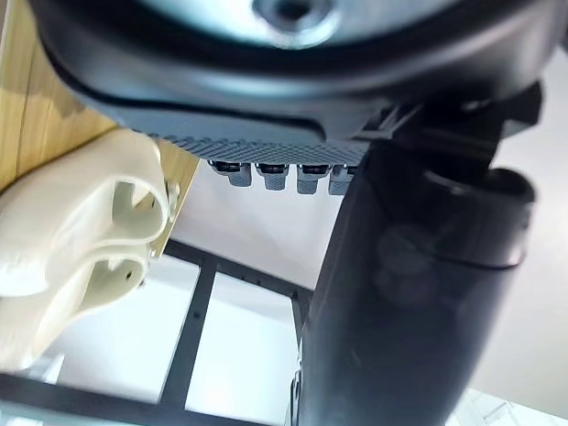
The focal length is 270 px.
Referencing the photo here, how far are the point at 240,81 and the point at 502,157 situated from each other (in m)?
0.546

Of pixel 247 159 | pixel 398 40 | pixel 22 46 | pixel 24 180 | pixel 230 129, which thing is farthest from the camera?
pixel 24 180

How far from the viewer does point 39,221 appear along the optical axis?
0.594 ft

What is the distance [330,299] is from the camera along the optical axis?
2.41 inches

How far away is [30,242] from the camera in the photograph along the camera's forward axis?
0.582 ft

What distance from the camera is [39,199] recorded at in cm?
18.4

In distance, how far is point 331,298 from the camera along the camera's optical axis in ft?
0.199

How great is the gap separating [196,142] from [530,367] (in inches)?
46.11

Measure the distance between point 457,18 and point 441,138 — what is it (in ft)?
0.057

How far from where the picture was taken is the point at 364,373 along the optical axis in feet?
0.164

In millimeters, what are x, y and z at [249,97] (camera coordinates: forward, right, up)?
(51, -6, 21)

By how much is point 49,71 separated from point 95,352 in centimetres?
28.3

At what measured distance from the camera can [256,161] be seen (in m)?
0.091

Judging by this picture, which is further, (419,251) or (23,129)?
(23,129)

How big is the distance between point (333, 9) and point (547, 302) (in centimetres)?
92.1

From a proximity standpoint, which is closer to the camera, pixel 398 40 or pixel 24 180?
pixel 398 40

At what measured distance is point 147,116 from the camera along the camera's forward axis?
0.062 meters

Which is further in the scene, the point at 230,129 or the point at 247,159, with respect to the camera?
the point at 247,159

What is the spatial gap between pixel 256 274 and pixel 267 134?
17.54 inches

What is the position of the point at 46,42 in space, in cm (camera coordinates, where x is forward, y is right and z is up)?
(5.2, -4.4, 3.1)

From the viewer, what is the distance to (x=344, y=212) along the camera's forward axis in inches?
2.44

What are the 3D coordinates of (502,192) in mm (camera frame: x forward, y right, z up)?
(41, 34, 3)

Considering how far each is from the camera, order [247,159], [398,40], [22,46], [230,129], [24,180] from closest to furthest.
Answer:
[398,40]
[230,129]
[247,159]
[22,46]
[24,180]
